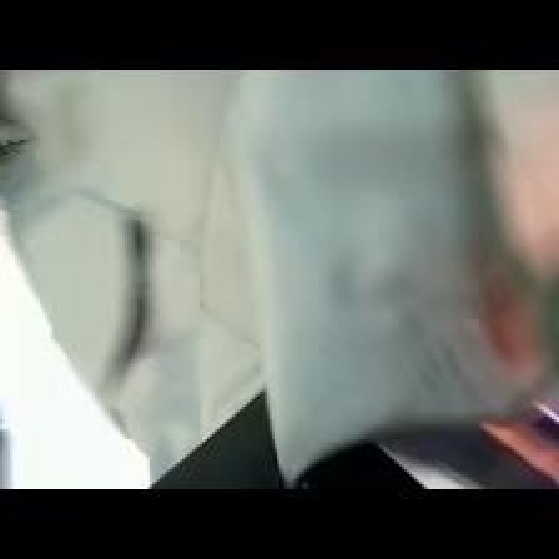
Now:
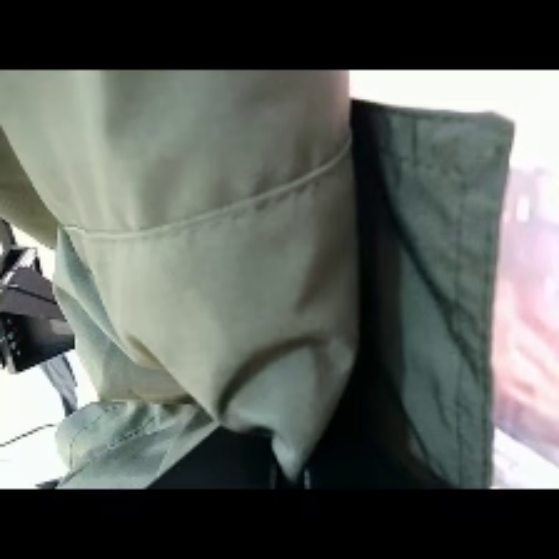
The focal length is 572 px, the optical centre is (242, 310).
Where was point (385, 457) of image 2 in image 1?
on the gripper
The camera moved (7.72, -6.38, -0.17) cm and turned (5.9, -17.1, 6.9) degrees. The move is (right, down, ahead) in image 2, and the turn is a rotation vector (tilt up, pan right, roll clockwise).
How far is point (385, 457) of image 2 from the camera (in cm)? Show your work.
Same point in image 1: it moves with the camera, so can't triangulate
Depth by eye ≈ 11.5 cm
